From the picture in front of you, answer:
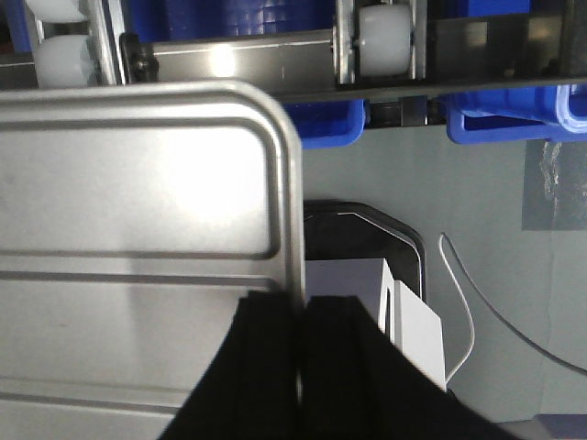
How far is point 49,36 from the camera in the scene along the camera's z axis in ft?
0.772

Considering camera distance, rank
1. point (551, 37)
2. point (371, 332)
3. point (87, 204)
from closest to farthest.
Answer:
point (371, 332), point (87, 204), point (551, 37)

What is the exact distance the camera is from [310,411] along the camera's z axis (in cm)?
7.8

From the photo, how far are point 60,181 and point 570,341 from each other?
43.89 inches

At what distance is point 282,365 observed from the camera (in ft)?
0.287

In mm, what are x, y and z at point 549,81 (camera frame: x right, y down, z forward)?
(111, -54, 199)

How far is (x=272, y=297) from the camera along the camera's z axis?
0.373ft

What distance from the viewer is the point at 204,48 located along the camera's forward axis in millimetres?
255

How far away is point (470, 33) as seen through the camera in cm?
23.7

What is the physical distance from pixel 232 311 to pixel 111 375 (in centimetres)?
4.7

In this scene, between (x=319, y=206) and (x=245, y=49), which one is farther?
(x=319, y=206)

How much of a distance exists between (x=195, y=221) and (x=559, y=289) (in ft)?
3.448

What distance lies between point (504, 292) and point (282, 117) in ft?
3.263

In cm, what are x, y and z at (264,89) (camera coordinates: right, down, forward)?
(-1.6, -6.4, 25.2)

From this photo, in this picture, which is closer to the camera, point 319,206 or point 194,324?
point 194,324

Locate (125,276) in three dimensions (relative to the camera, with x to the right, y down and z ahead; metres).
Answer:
(-0.050, 0.021, 0.136)

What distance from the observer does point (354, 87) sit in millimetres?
226

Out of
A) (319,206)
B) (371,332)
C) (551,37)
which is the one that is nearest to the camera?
(371,332)

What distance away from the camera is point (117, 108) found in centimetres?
12.2

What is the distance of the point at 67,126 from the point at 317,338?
0.089 meters

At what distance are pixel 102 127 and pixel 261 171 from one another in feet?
0.148

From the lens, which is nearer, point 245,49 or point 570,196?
point 245,49

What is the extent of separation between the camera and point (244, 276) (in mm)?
131
